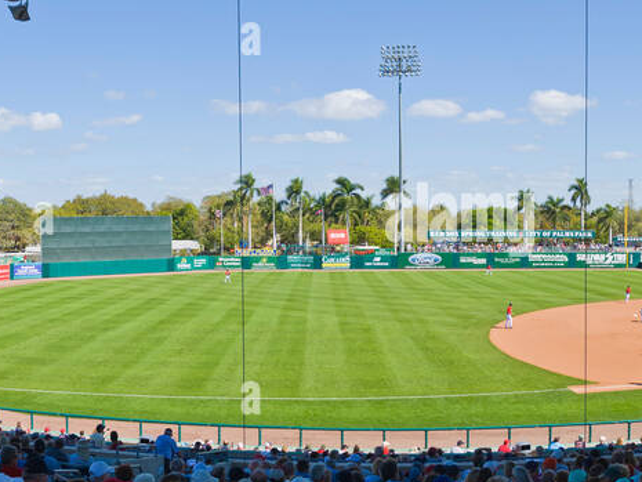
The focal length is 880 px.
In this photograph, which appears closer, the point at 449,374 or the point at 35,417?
the point at 35,417

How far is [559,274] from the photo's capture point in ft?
221

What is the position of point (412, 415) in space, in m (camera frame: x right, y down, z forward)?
(2.23, 4.20, 21.10)

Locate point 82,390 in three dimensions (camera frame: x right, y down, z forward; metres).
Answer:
(-6.29, 4.06, 24.98)

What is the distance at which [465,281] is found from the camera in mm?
61027

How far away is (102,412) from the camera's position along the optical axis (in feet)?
73.5

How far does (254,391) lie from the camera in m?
23.8

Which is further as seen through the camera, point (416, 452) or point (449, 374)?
point (449, 374)

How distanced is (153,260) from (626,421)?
61511mm

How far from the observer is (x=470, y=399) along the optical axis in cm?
2263

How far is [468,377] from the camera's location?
83.7 feet

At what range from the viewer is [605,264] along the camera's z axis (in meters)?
75.6

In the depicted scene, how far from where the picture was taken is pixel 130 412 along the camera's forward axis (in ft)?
73.3

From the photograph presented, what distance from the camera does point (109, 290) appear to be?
56217 millimetres

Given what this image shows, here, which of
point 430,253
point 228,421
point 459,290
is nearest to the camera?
point 228,421

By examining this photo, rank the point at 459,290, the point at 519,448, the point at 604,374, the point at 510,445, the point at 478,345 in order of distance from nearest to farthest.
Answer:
the point at 519,448 < the point at 510,445 < the point at 604,374 < the point at 478,345 < the point at 459,290

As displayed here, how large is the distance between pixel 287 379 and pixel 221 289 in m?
30.1

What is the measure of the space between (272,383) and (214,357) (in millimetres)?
4933

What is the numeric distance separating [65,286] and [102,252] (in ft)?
48.3

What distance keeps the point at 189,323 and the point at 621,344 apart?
1813 cm

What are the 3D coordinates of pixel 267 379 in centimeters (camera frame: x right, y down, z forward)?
(-147, 403, 2608)

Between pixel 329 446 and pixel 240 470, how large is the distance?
9135mm

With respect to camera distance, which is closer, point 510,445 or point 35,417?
point 510,445
